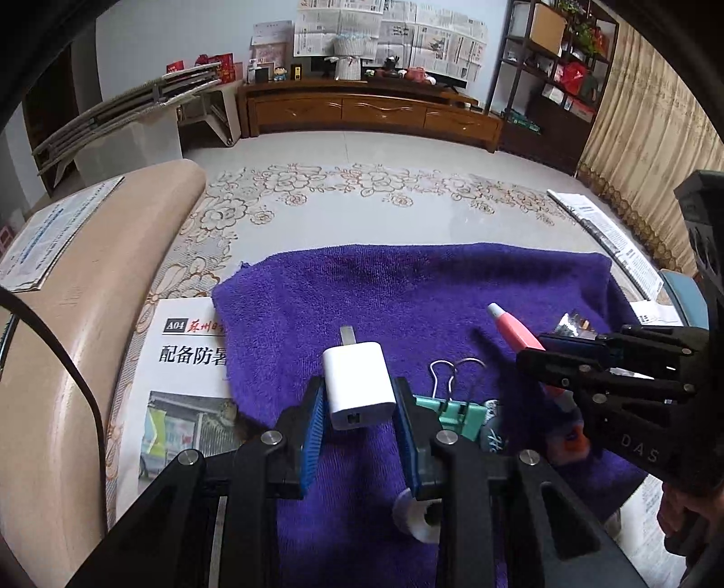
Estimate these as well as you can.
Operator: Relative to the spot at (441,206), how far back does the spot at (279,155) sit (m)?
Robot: 1.010
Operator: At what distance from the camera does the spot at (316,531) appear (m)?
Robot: 0.104
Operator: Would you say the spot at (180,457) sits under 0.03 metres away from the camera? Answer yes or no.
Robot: No
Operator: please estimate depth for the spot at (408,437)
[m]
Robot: 0.083
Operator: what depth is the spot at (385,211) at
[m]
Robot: 0.271
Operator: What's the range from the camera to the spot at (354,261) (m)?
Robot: 0.175
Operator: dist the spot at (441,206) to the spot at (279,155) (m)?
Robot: 1.359
